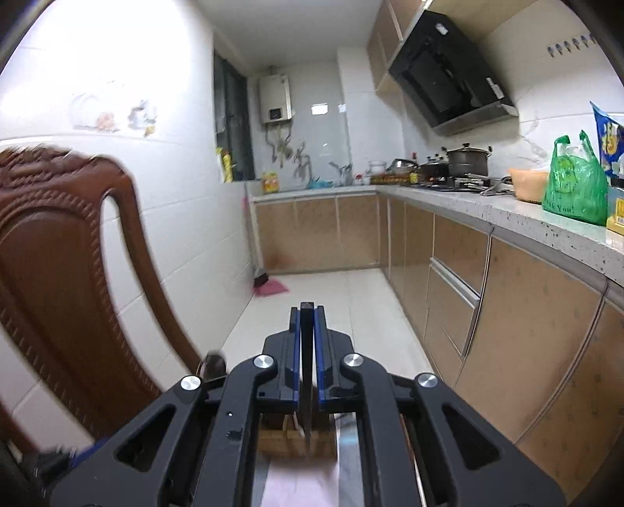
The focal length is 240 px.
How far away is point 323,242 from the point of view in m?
2.243

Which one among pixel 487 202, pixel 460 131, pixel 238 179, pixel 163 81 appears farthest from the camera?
pixel 238 179

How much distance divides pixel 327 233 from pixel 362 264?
0.453m

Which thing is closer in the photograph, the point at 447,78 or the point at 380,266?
the point at 447,78

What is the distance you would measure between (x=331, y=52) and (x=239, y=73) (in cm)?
104.5

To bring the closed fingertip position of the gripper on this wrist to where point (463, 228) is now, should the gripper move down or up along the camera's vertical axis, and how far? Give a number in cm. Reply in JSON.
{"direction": "up", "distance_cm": 11.9}

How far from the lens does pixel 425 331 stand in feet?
3.511

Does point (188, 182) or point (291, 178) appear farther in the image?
point (291, 178)

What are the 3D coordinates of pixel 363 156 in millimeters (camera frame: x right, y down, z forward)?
(527, -935, 2135)

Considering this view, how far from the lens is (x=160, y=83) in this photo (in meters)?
0.759

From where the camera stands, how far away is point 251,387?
0.064 meters

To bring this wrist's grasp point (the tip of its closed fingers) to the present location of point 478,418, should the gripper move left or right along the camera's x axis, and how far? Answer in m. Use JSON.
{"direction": "right", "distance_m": 0.046}

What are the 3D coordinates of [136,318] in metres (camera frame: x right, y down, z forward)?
(-0.632, 0.236, 0.692)

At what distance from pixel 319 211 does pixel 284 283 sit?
720 millimetres

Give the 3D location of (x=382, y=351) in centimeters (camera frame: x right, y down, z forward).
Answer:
(39.2, 52.7, 117.0)

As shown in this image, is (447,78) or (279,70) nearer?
(447,78)

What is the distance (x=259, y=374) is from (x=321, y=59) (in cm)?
300.3

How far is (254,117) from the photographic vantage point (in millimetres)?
2362

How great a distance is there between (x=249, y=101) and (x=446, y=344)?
2877 millimetres

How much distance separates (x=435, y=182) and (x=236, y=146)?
70.65 inches

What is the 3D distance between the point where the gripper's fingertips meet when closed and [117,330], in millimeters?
321

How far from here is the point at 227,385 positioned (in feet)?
0.208

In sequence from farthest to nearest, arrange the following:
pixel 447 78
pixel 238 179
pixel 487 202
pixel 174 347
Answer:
pixel 238 179 → pixel 447 78 → pixel 487 202 → pixel 174 347

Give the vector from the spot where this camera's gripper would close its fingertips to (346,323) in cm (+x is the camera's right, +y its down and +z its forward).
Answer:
(24.1, 41.1, 134.5)

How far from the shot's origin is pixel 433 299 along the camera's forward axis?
3.134ft

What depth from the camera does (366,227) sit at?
215.7cm

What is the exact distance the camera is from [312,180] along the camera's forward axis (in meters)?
2.517
